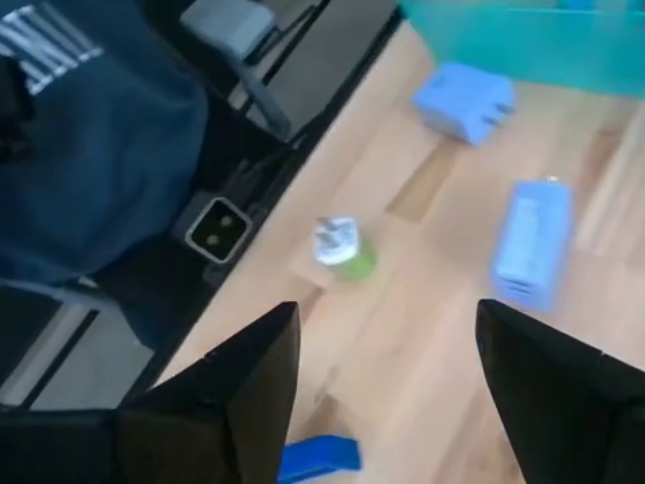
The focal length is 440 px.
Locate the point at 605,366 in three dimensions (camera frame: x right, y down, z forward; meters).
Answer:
(0.047, 0.020, 0.068)

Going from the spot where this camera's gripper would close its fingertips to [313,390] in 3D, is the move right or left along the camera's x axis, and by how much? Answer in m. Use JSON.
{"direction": "left", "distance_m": 0.024}

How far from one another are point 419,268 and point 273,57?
2.188 m

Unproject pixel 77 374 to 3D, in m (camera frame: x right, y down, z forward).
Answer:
(-0.971, 0.527, 1.795)

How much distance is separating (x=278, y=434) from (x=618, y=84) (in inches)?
11.64

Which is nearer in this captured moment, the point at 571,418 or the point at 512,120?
the point at 571,418

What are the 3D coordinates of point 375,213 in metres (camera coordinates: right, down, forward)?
(0.040, -0.022, 0.322)

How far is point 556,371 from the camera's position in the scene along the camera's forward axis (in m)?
0.070

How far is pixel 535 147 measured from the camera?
0.282 m

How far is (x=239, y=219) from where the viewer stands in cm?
35.7

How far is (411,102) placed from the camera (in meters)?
0.326

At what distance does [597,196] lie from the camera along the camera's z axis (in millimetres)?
246

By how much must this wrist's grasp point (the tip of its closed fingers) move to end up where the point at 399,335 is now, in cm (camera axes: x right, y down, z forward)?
(3.0, 3.9, 15.9)

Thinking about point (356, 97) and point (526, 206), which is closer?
point (526, 206)

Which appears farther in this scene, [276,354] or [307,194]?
[307,194]

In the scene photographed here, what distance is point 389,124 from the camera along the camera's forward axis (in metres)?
0.359

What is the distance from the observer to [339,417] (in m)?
0.262

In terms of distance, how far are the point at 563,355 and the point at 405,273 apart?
0.214 metres

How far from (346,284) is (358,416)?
88 millimetres

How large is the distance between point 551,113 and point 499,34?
0.065 metres

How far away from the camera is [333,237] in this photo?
0.933 feet

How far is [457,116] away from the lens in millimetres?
293

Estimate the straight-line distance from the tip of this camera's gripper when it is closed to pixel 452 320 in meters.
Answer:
0.161

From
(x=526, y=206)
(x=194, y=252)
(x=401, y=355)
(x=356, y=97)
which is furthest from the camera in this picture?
(x=356, y=97)

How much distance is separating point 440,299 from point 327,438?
0.343 ft

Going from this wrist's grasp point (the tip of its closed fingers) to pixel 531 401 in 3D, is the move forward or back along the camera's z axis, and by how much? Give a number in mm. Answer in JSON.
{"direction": "back", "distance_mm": 30}

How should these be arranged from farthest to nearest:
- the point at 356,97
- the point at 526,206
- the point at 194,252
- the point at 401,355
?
the point at 356,97, the point at 194,252, the point at 401,355, the point at 526,206
